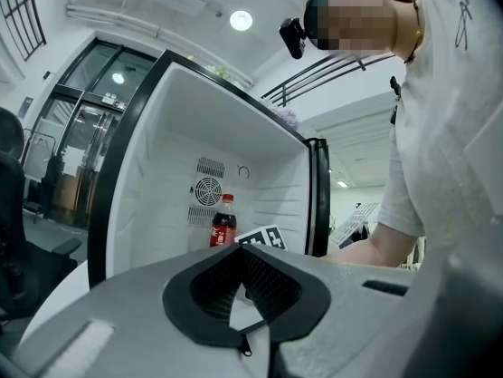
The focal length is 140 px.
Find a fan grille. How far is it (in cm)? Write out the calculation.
Location: (207, 190)
Opposite edges: (208, 177), (208, 206)
Size in pixels = 206 - 177 = 29 px
True size ~ 8.6 cm
Depth = focal length * true size / size in pixels = 140 * 8.6 / 29 = 41.5 cm
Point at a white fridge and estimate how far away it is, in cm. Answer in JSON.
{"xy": [162, 174], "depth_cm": 32.3}
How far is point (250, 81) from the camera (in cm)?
350.7
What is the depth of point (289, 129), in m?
0.323
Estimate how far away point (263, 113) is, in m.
0.269
